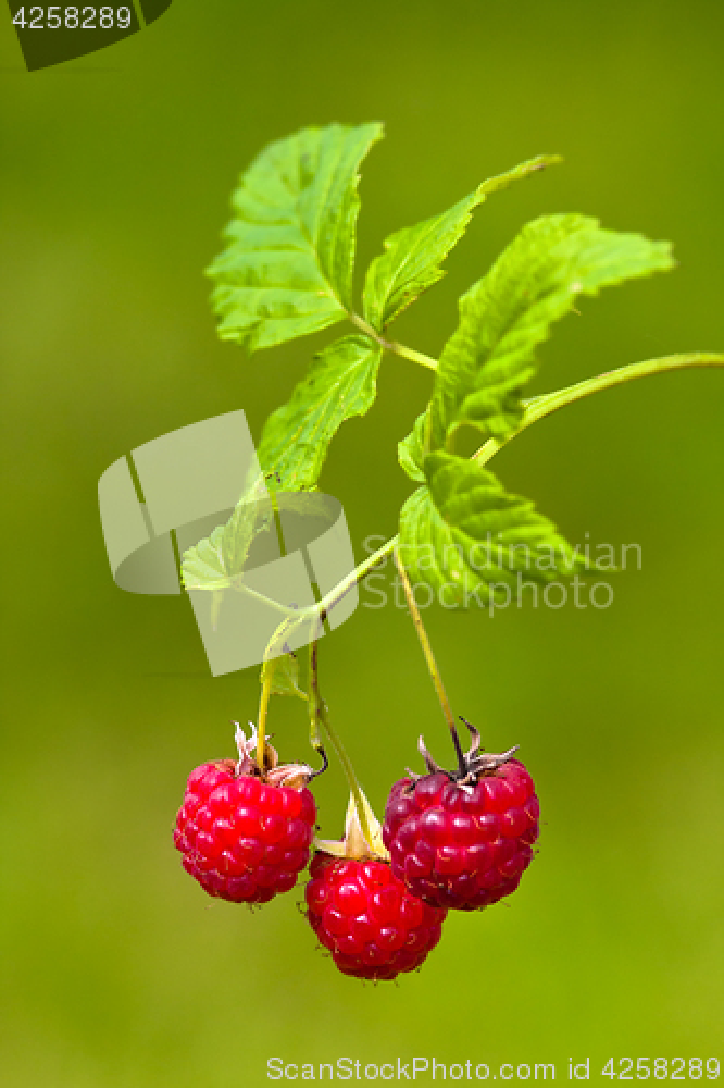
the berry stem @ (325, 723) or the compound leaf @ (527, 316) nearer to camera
Comparing the berry stem @ (325, 723) and the compound leaf @ (527, 316), the smaller distance from the camera belongs to the compound leaf.
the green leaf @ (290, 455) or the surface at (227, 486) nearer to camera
Comparing the green leaf @ (290, 455) and the surface at (227, 486), the smaller distance from the camera belongs to the green leaf @ (290, 455).
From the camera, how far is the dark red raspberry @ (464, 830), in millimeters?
The distance from the camera to the dark red raspberry @ (464, 830) is 138 millimeters.
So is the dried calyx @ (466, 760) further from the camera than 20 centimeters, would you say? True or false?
False
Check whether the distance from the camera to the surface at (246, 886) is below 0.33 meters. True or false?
True
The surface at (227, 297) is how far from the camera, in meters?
The camera is separated from the surface at (227, 297) by 0.136 meters.
